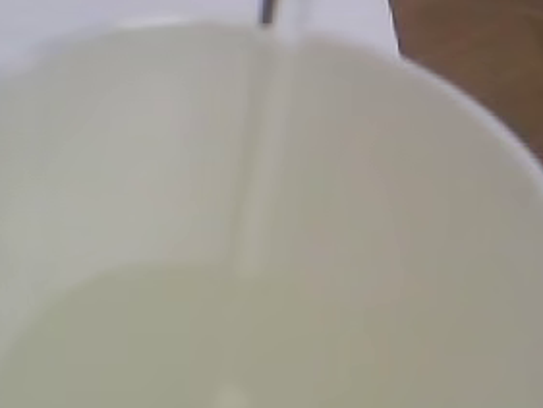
The camera sees point (532, 22) at a depth of 2.08 m.
As far as I can tell, point (513, 55) is 1.95 m from the camera.
The picture puts point (522, 4) at a depth of 2.13 m.
Looking through the camera, point (449, 57) is about 1.91 m away.
The estimated distance from point (513, 55) to point (449, 57) is 0.14 m.
